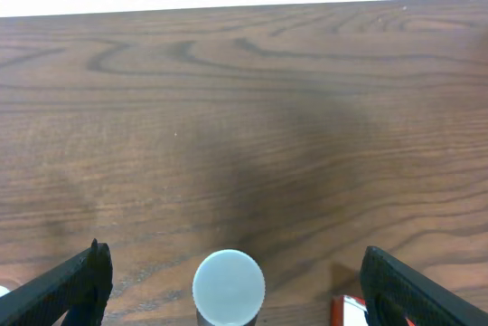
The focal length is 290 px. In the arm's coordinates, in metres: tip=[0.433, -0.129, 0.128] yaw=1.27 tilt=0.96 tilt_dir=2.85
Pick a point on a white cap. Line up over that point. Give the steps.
White cap: at (229, 280)
Going straight down, the gripper lands at: (236, 282)
Gap right in the picture ≈ -0.003 m
Gap up in the picture ≈ 0.001 m
Picture right, in the arm's axes = (cos(yaw), sin(yaw)) = (cos(1.27), sin(1.27)) = (0.296, 0.955)
Picture up, in the arm's axes = (-sin(yaw), cos(yaw)) = (-0.955, 0.296)
Move = gap right * picture right + gap up * picture up = -0.003 * (0.296, 0.955) + 0.001 * (-0.955, 0.296) = (-0.002, -0.003) m
Goal = tip + move = (0.433, -0.129) + (-0.002, -0.003) = (0.431, -0.132) m
Distance to move = sqrt((-0.002)^2 + (-0.003)^2) = 0.004 m
Already lined up (within 0.02 m)? 0.004 < 0.02, so yes
